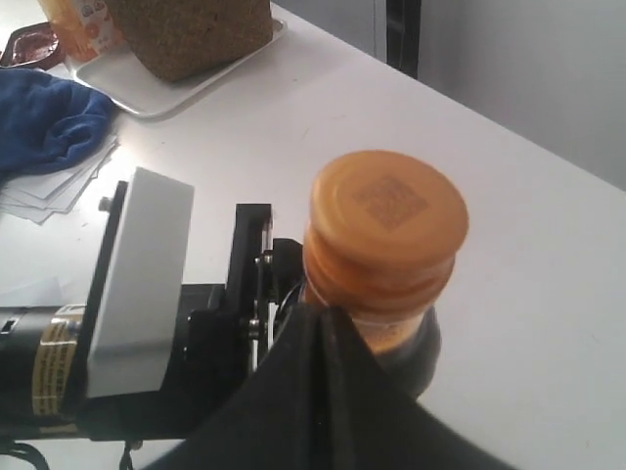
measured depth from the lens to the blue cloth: 535 mm
